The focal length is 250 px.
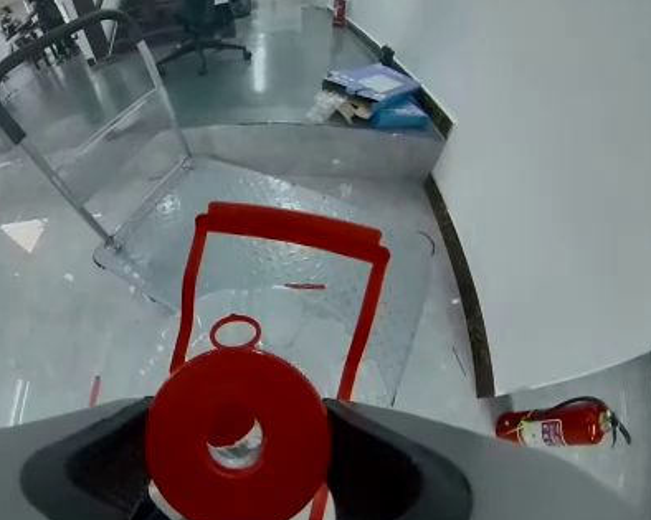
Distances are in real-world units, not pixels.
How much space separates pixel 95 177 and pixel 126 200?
61.4 cm

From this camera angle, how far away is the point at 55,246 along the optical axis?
777mm

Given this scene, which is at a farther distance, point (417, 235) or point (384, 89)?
point (384, 89)

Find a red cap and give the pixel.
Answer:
(235,439)

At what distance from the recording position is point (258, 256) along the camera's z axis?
755mm

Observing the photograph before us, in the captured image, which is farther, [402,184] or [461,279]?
[402,184]

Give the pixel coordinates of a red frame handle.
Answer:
(289, 226)

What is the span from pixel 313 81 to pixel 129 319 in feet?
5.06

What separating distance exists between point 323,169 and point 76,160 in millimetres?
1040

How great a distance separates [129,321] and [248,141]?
929 mm

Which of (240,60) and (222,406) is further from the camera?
(240,60)

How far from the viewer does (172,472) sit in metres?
0.05

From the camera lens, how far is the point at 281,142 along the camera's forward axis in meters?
1.08

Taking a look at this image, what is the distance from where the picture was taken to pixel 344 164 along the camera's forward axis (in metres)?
1.23

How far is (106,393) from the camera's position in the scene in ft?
1.87

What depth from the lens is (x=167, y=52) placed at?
1.56 metres

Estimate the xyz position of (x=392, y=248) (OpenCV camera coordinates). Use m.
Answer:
(0.226, -0.039, 0.876)

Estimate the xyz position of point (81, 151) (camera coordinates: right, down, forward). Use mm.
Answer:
(-625, -323, 440)

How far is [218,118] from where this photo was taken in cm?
98.7
